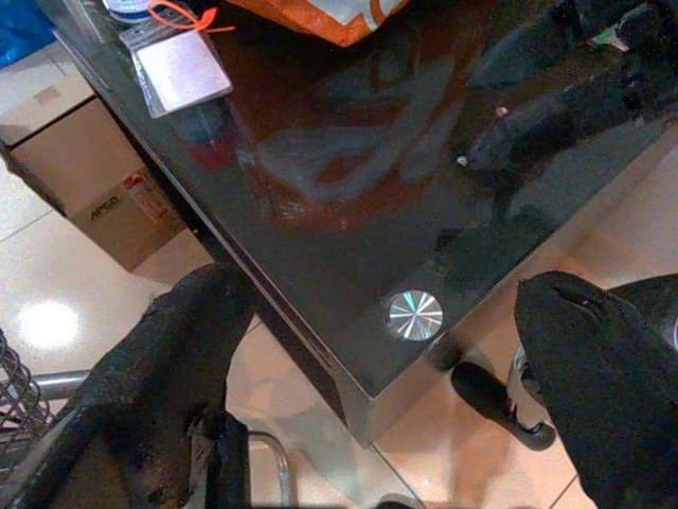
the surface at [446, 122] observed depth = 295 mm
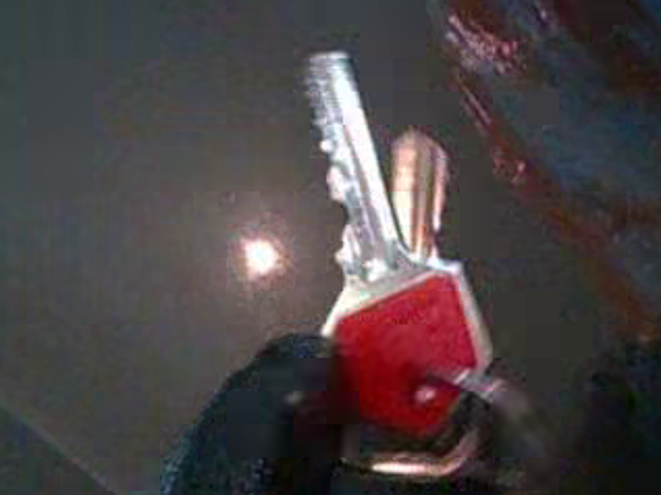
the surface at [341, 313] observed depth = 108 mm
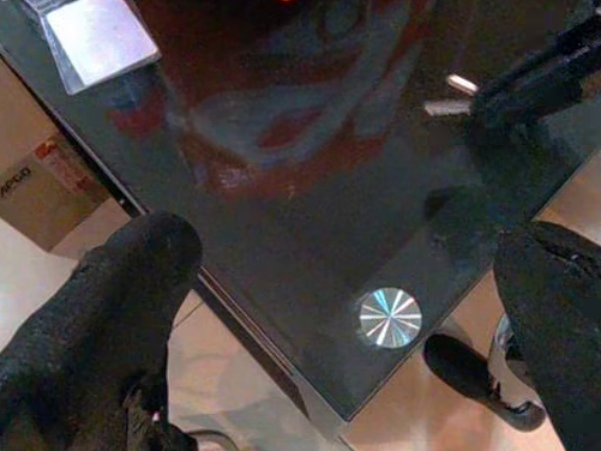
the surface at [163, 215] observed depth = 94 mm
